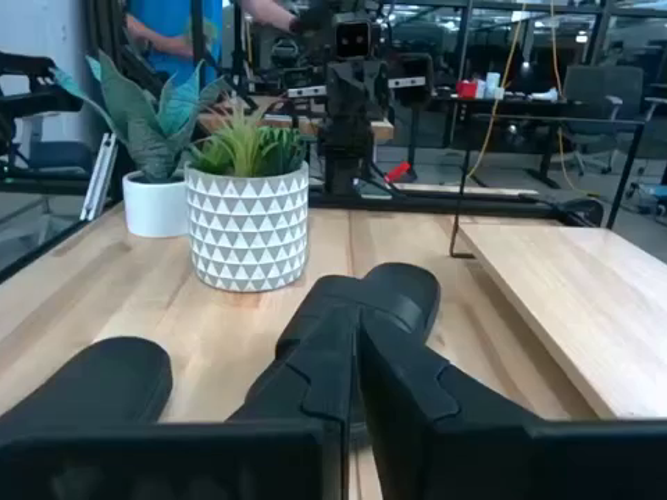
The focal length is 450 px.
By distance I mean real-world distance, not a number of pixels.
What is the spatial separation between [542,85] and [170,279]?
15.295 feet

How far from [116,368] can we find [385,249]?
38.1 cm

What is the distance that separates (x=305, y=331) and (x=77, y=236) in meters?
0.420

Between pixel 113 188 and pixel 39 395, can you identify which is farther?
pixel 113 188

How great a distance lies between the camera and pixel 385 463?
0.275ft

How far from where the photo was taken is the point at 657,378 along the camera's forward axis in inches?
12.09

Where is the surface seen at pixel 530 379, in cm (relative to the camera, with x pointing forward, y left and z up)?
(37.0, -15.8, -10.5)

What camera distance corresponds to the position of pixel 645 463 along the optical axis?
0.122ft

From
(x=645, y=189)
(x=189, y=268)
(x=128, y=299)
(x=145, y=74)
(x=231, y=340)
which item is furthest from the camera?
(x=645, y=189)

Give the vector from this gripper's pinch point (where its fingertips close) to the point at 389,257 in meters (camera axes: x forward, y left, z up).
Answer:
(0.471, -0.064, 0.008)

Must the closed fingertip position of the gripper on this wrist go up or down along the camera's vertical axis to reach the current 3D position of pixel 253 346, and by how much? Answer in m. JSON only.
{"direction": "down", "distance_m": 0.065}

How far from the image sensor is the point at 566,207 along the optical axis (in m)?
0.750

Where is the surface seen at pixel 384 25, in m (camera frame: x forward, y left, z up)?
(0.583, -0.065, 0.288)

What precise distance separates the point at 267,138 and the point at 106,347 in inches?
9.54

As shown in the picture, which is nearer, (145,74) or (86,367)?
(86,367)

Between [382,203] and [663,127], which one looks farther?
[663,127]

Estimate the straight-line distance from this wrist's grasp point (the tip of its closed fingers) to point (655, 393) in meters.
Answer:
0.278

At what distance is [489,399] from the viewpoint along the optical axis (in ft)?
0.215

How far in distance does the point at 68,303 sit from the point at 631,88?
5.184 m

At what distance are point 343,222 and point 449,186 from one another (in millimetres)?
299

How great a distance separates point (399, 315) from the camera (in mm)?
334

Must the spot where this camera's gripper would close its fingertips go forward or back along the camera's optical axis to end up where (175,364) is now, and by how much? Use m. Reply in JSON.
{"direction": "forward", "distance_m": 0.252}

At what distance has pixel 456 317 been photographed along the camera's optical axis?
0.457 meters

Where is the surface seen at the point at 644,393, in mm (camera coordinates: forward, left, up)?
(291, -196, -91)

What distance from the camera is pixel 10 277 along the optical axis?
18.72 inches

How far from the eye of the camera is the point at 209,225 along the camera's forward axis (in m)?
0.449

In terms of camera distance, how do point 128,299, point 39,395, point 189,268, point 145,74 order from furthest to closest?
point 145,74
point 189,268
point 128,299
point 39,395
